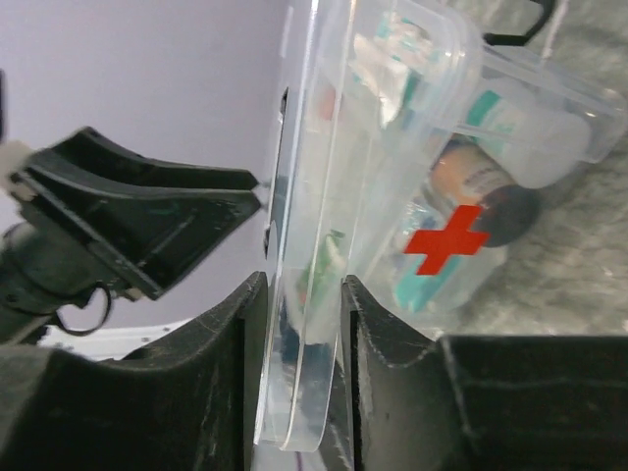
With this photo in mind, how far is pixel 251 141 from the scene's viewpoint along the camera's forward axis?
72.7 centimetres

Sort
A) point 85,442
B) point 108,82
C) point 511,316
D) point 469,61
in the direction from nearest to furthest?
1. point 85,442
2. point 469,61
3. point 511,316
4. point 108,82

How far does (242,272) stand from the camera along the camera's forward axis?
2.739ft

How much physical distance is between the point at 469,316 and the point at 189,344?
0.849 ft

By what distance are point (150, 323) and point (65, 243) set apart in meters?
0.662

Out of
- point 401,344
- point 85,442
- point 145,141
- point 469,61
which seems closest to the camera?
point 85,442

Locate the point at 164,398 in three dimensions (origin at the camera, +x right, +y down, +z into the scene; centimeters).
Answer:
(-2.2, 2.3, 5.3)

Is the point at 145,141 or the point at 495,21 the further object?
the point at 145,141

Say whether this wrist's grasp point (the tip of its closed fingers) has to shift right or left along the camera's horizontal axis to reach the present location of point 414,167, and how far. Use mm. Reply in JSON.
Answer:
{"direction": "right", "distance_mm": 43}

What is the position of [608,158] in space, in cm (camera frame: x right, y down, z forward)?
(15.9, -4.1, 21.2)

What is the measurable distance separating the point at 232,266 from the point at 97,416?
2.616 ft

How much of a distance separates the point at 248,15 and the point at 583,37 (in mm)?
564

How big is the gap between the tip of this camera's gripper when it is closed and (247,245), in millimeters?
684

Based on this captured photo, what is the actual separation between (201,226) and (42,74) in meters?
0.557

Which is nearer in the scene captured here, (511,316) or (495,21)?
(511,316)

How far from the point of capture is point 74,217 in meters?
0.199

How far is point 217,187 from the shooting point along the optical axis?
27.8 cm

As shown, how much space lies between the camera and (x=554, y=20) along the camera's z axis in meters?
0.250

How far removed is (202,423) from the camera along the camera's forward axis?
68mm

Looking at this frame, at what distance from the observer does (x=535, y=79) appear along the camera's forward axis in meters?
0.192

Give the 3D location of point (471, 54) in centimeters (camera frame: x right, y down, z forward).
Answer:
(5.9, -7.0, 15.0)

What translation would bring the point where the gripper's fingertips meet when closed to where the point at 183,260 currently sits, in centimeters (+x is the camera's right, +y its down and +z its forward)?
(-7.9, 0.0, 7.8)

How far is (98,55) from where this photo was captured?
600 mm

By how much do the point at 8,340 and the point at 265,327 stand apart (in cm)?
21.1

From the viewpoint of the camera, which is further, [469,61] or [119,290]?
[119,290]

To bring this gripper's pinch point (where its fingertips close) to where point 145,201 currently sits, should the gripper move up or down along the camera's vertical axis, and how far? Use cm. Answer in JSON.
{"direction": "up", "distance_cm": 3.4}

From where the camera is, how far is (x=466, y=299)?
296 millimetres
